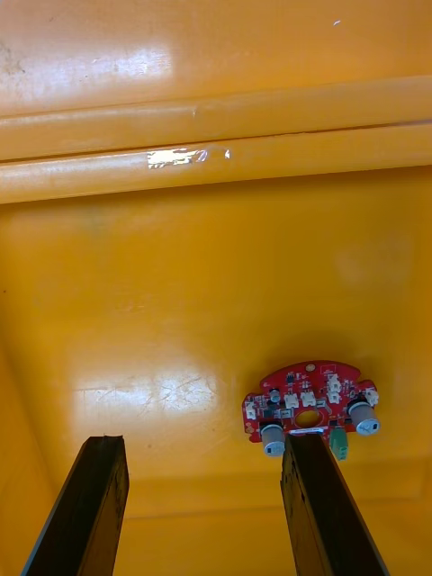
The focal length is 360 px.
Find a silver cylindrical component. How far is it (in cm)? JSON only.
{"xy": [274, 441], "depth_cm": 23.8}
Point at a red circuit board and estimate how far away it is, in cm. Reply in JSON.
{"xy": [319, 379], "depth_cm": 23.0}
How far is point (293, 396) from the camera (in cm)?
23.5
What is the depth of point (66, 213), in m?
0.203
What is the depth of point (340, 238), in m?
0.209
